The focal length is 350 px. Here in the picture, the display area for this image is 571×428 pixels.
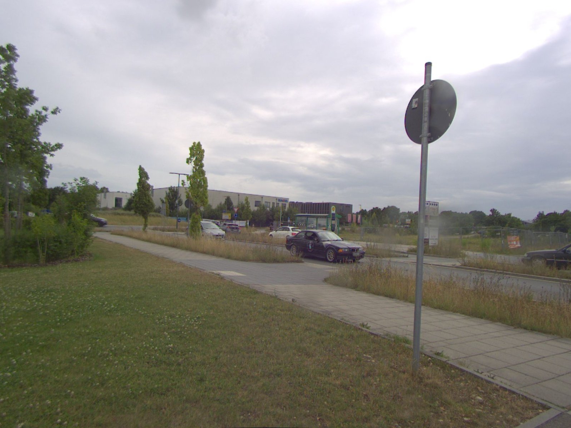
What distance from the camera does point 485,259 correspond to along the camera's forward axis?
564 inches

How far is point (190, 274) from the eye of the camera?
8170 millimetres

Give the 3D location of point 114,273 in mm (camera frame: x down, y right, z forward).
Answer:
(1276, -3820, 7657)

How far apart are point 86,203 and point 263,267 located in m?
7.24

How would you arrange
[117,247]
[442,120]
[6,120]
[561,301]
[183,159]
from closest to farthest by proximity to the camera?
[442,120] < [561,301] < [6,120] < [117,247] < [183,159]

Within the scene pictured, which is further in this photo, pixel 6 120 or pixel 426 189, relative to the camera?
pixel 6 120

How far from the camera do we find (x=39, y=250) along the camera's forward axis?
9.24m

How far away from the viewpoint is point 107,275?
7313mm

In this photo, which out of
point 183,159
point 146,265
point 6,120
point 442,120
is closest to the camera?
point 442,120

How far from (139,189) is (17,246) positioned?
70.1 feet

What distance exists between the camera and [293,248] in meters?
15.0

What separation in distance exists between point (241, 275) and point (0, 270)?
5.43 meters

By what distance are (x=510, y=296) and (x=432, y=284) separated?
146cm

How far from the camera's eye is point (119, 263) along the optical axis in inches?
369

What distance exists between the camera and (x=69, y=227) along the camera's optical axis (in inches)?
405

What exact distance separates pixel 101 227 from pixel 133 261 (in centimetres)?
3184

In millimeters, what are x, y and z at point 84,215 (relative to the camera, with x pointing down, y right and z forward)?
(40, -6802, 11530)

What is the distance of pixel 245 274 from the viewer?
30.6 ft

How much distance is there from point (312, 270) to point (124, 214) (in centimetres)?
4999

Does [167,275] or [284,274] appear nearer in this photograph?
[167,275]

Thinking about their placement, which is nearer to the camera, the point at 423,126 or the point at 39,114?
the point at 423,126

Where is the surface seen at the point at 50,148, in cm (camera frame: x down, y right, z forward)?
(-197, -736, 1068)

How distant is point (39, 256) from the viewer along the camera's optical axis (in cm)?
905
